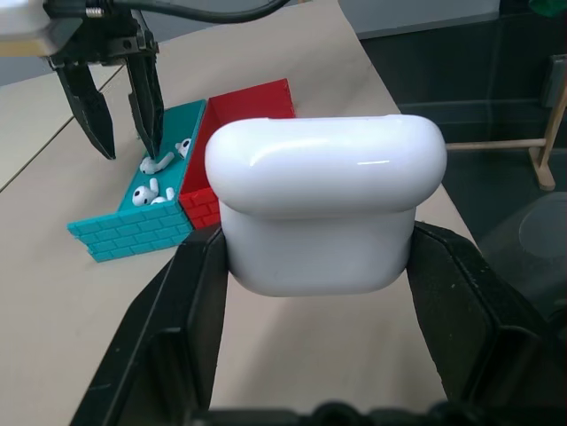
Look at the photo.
> is the spot at pixel (252, 369) further away than 7.9cm from cam
Return a boolean.
True
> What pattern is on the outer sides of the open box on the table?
A brick pattern
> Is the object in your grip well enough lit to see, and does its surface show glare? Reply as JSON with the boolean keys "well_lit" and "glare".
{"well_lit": true, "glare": true}
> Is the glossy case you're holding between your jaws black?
No, the case between my jaws is white.
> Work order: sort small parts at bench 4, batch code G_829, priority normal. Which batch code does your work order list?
G_829
